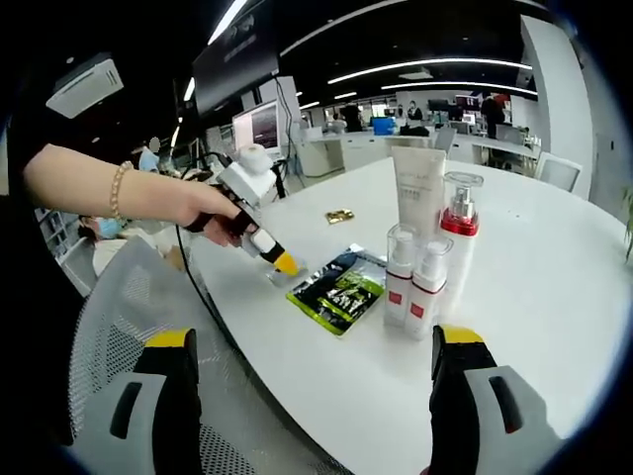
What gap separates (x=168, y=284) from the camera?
270mm

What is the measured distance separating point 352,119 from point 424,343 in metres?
4.712

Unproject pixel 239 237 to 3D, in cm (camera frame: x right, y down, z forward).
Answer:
(-9.9, -0.1, 27.2)

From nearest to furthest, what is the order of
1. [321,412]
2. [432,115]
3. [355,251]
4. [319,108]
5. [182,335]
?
1. [182,335]
2. [321,412]
3. [355,251]
4. [432,115]
5. [319,108]

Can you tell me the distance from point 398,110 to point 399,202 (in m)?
5.753

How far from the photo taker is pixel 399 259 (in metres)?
0.175

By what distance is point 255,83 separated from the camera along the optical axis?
0.560m

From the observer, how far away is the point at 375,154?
101.83 inches

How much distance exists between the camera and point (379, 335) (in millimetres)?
216

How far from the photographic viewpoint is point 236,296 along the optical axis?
0.327 meters

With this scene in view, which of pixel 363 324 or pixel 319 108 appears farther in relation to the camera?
pixel 319 108

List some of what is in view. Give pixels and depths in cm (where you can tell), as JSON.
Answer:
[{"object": "gold sachet", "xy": [339, 215], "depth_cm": 52.1}, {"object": "red collar", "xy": [460, 226], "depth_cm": 15.2}, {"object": "grey mesh chair", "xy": [109, 336]}, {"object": "tall white tube", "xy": [417, 193], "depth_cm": 18.3}]

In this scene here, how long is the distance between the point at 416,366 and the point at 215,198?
30.3 centimetres

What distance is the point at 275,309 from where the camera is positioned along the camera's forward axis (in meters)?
0.288

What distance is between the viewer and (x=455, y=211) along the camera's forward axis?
15.6 cm

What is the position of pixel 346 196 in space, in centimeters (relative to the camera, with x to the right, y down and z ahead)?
(10.3, -13.0, 63.3)

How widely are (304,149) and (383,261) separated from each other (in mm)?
3711

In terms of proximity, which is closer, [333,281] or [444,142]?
[333,281]
